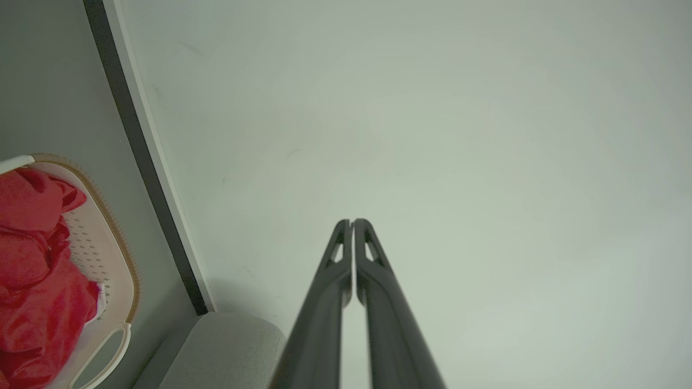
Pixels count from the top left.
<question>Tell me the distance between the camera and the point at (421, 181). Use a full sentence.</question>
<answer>The image puts the point at (421, 181) at a depth of 62.8cm.</answer>
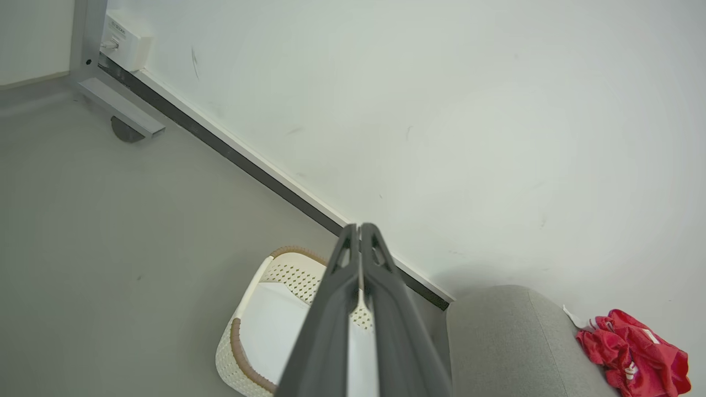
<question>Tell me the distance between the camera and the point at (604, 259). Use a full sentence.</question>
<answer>The image puts the point at (604, 259) at a depth of 72.3cm.</answer>
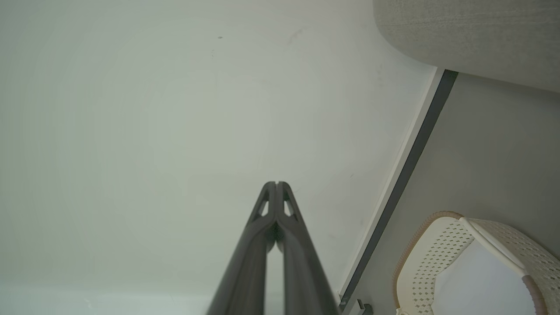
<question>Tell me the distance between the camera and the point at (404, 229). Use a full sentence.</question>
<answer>The image puts the point at (404, 229) at a depth of 70.3cm.</answer>
